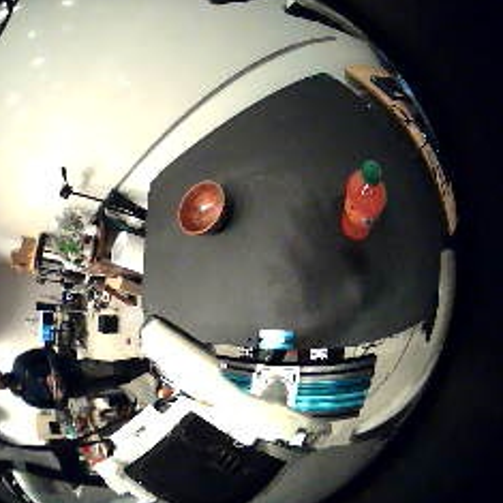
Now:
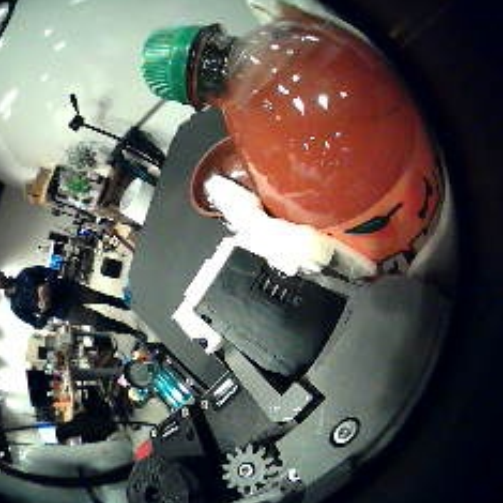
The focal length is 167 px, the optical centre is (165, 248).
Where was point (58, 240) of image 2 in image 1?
[47, 309]
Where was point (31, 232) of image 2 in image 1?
[17, 305]
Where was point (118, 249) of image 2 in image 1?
[111, 304]
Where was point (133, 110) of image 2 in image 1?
[112, 176]
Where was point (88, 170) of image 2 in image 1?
[76, 231]
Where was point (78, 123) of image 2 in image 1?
[67, 191]
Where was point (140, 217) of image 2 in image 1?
[135, 261]
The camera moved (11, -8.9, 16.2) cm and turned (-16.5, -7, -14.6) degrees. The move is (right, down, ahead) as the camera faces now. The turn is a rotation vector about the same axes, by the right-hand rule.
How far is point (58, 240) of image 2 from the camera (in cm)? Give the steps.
Same point in image 1: (47, 309)
Lens distortion: too large to triangulate
Depth by eye: about 434.5 cm
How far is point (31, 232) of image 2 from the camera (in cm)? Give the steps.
Same point in image 1: (17, 305)
Lens distortion: too large to triangulate
Depth by eye: about 408.8 cm
